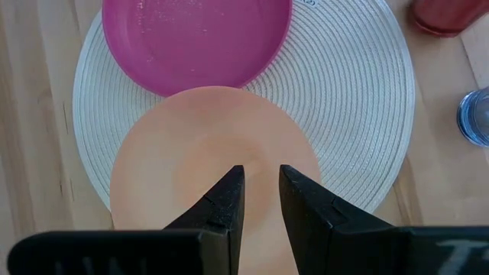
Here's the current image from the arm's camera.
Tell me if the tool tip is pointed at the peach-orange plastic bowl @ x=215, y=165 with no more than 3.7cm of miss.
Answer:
No.
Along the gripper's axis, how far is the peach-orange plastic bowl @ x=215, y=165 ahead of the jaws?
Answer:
Roughly 12.8cm ahead of the tips.
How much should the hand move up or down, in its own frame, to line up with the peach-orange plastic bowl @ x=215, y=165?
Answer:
The gripper should go 5.9cm down.
